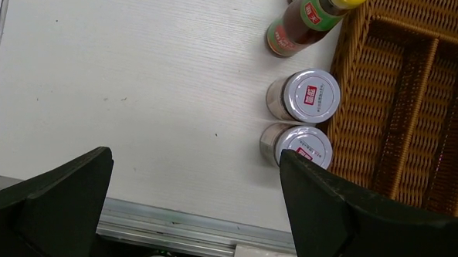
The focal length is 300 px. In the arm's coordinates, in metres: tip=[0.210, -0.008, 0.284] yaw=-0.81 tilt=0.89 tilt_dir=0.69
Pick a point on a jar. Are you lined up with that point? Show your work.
Jar: at (306, 97)
Spot straight below the gripper: (185, 134)
Error right in the picture ≈ 0.130 m
Error up in the picture ≈ 0.045 m
Picture right, in the arm's axes = (cos(yaw), sin(yaw)) = (cos(-0.81), sin(-0.81)) = (0.689, -0.724)
Picture up, in the arm's axes = (-sin(yaw), cos(yaw)) = (0.724, 0.689)
Move = error right * picture right + error up * picture up = 0.130 * (0.689, -0.724) + 0.045 * (0.724, 0.689) = (0.122, -0.063) m
Target = tip + move = (0.210, -0.008) + (0.122, -0.063) = (0.332, -0.071) m
Distance to move = sqrt(0.122^2 + (-0.063)^2) = 0.137 m
Lined up (within 0.02 m)? 0.137 >= 0.02, so no
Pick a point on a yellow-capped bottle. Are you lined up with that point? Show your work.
Yellow-capped bottle: at (314, 12)
Spot straight below the gripper: (185, 134)
Error right in the picture ≈ 0.115 m
Error up in the picture ≈ 0.118 m
Picture right, in the arm's axes = (cos(yaw), sin(yaw)) = (cos(-0.81), sin(-0.81)) = (0.689, -0.724)
Picture up, in the arm's axes = (-sin(yaw), cos(yaw)) = (0.724, 0.689)
Move = error right * picture right + error up * picture up = 0.115 * (0.689, -0.724) + 0.118 * (0.724, 0.689) = (0.165, -0.002) m
Target = tip + move = (0.210, -0.008) + (0.165, -0.002) = (0.375, -0.010) m
Distance to move = sqrt(0.165^2 + (-0.002)^2) = 0.165 m
Lined up (within 0.02 m)? 0.165 >= 0.02, so no
